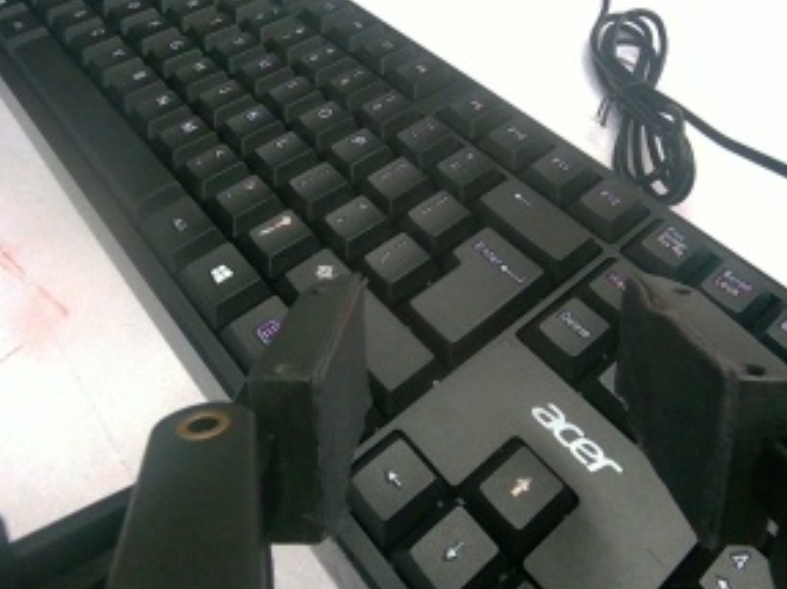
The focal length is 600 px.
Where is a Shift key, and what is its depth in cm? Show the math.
Position in the image: (486, 291)
Endpoints: (453, 271), (503, 327)
Size in pixels = sqrt((503 - 453)^2 + (327 - 271)^2) = 75 px
Real size ≈ 1.9 cm
Distance = focal length * real size / size in pixels = 600 * 1.9 / 75 = 15.2 cm
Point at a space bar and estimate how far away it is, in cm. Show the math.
Position in the image: (119, 157)
Endpoints: (72, 143), (115, 110)
Size in pixels = sqrt((115 - 72)^2 + (143 - 110)^2) = 54 px
Real size ≈ 1.8 cm
Distance = focal length * real size / size in pixels = 600 * 1.8 / 54 = 20.0 cm
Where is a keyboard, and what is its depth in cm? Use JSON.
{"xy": [286, 152], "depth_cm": 18.4}
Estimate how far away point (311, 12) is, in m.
0.235
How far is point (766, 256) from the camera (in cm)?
19.4
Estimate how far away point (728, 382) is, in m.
0.069
